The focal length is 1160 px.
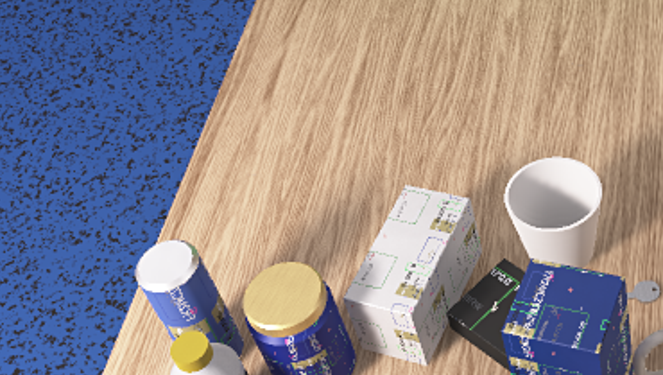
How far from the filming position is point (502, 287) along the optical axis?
1.008 m

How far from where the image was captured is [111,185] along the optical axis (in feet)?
7.184

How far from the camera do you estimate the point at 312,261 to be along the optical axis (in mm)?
1115

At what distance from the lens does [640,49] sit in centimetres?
119.8

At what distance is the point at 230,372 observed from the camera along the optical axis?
0.936m

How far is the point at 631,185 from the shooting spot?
1081 millimetres

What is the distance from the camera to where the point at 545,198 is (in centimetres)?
104.7

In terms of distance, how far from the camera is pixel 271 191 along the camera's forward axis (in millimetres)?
1189
